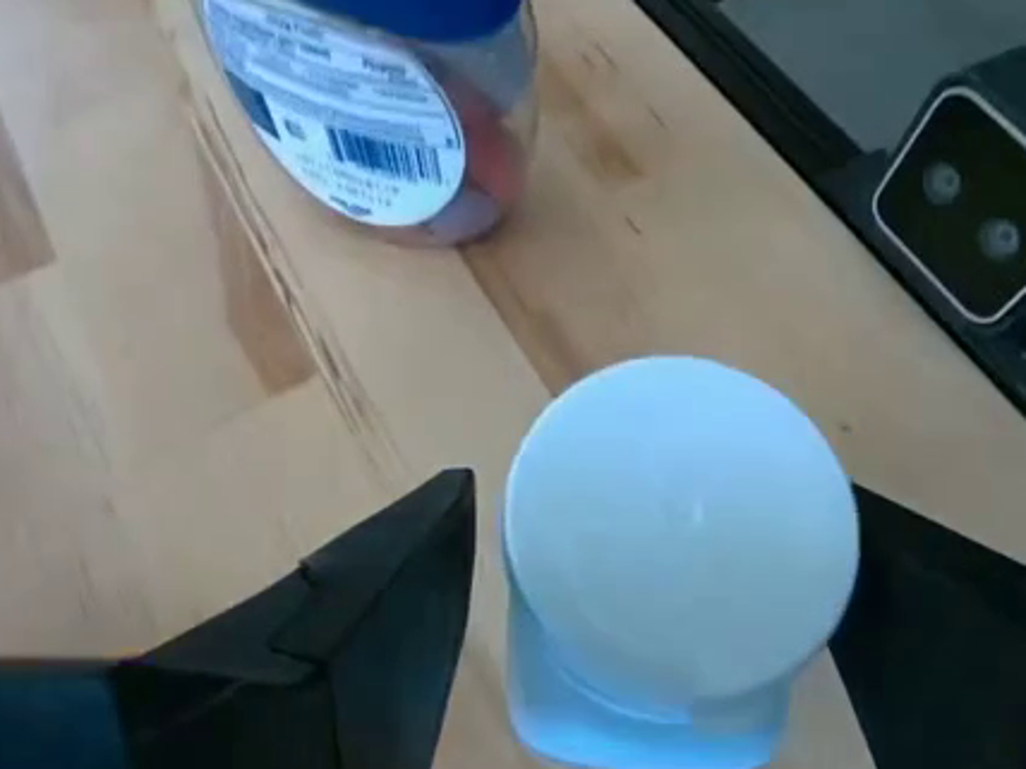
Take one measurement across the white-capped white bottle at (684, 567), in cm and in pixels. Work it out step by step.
True size ≈ 3.6 cm
Edge pixels: (507, 567), (856, 567)
Apparent size = 856 − 507 = 349 px
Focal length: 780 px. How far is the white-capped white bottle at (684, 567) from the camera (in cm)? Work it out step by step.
Depth = focal length × true size / apparent size = 780 × 3.6 / 349 = 8.0 cm
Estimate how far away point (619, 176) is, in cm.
22.0
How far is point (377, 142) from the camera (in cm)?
16.7
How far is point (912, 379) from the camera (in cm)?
19.7
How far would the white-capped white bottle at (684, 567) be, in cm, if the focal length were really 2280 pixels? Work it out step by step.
Depth = focal length × true size / apparent size = 2280 × 3.6 / 349 = 23.5 cm
